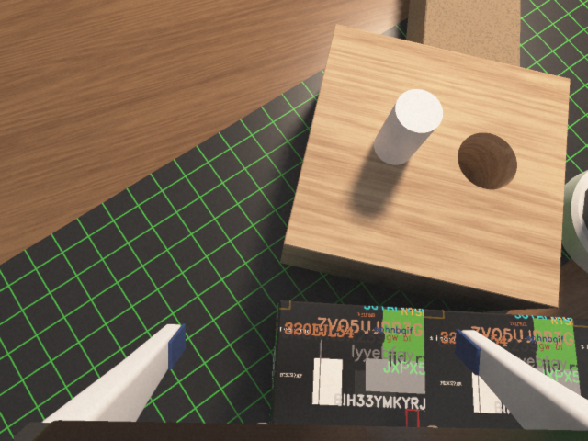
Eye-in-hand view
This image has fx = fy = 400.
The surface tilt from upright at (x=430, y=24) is 88°.
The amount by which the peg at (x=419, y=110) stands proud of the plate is 4.0 cm.
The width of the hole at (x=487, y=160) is 3.6 cm.
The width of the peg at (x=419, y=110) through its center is 2.3 cm.
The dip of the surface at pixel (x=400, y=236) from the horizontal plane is 0°.
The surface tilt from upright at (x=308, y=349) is 90°.
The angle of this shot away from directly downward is 14°.
